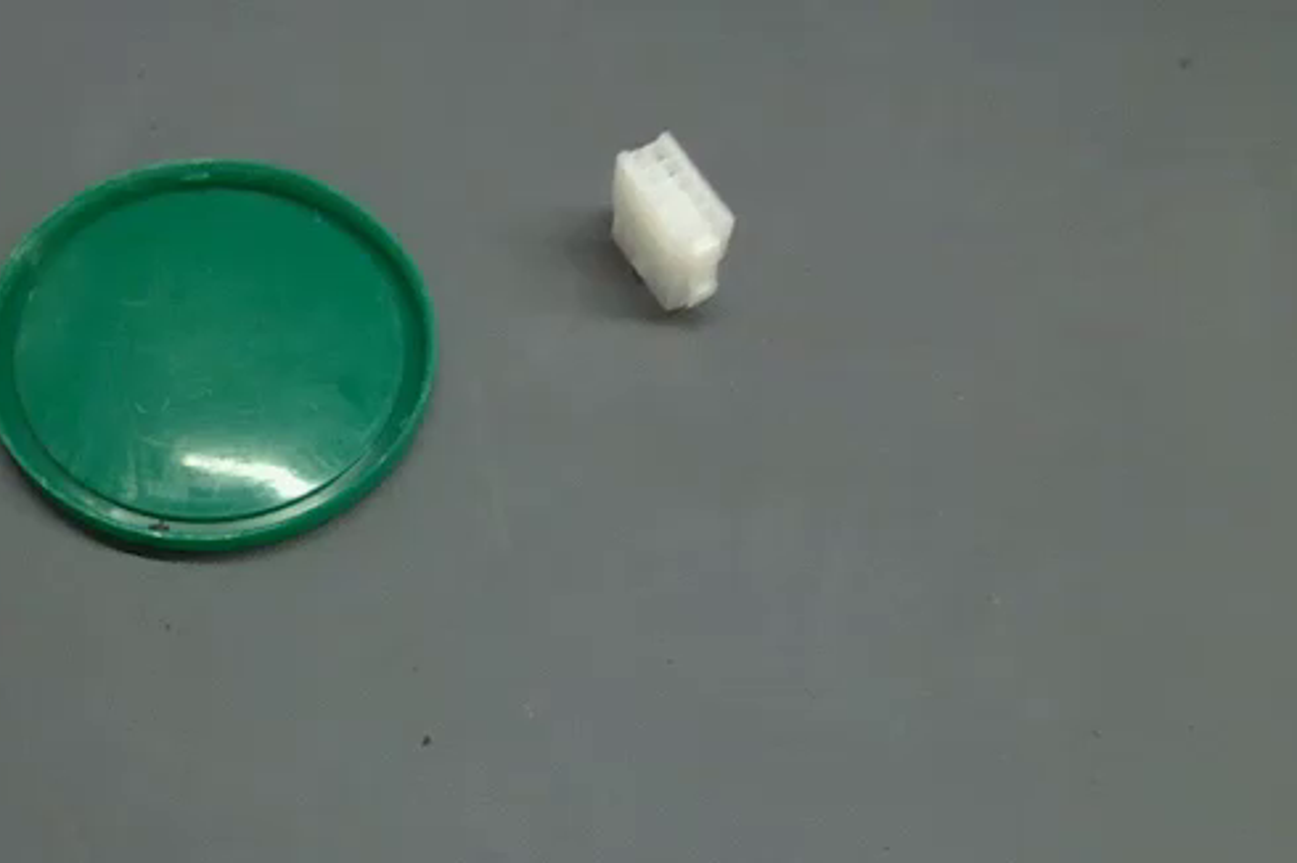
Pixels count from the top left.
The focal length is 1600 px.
required jaw opening for the white terminal located at x=673, y=226 (cm) = 3
the green lid located at x=210, y=337 range from camera (cm) = 32
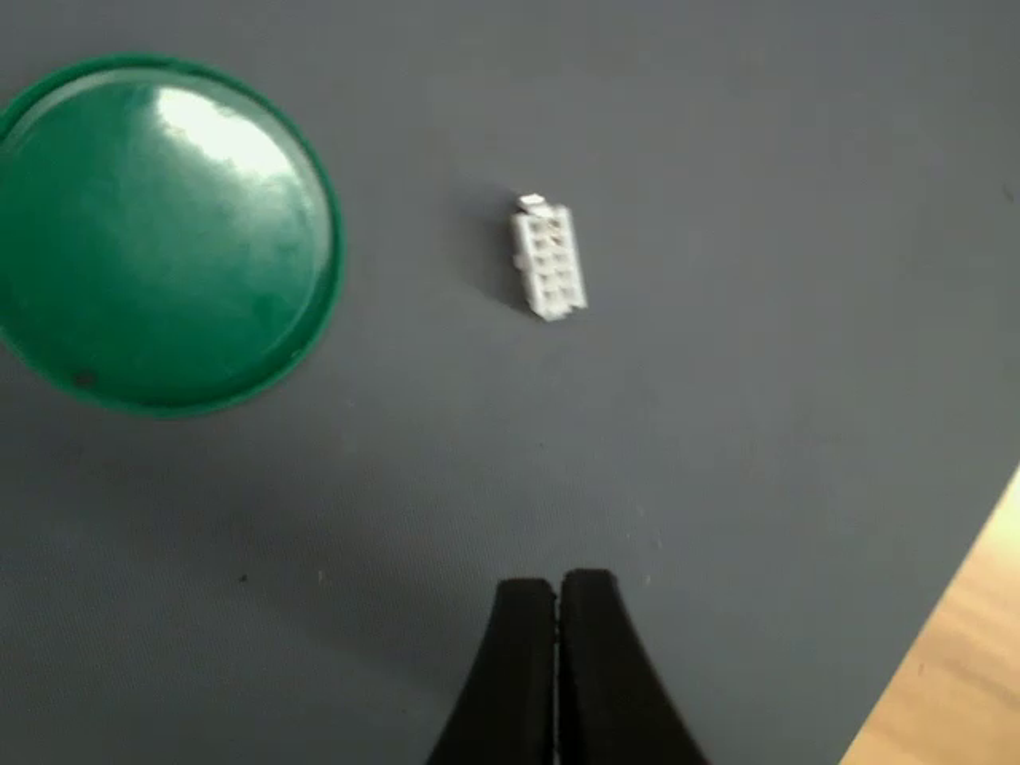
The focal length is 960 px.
the white terminal located at x=547, y=262 range from camera (cm) = 24
